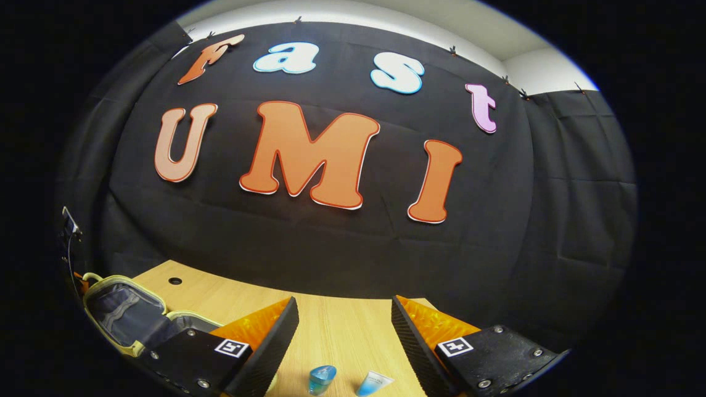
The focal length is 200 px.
distance the surface at (x=274, y=72) to the surface at (x=195, y=311): 85.5 centimetres
depth of the surface at (x=457, y=148): 59.3 centimetres
the surface at (x=274, y=72) distance from lens: 48.7 centimetres
the surface at (x=275, y=74) depth from viewpoint: 48.8 centimetres
depth of the surface at (x=195, y=311): 32.5 centimetres
direct distance the surface at (x=457, y=148)–the surface at (x=384, y=330): 69.8 centimetres
